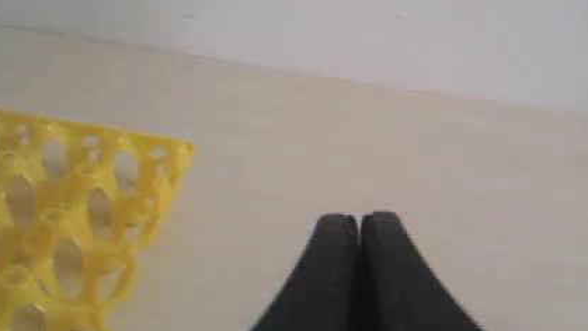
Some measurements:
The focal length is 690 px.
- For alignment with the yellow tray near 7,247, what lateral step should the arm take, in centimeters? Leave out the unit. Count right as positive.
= -17.5
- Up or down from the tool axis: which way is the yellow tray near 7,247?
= down
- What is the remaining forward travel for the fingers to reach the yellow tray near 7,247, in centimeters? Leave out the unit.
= 20.7
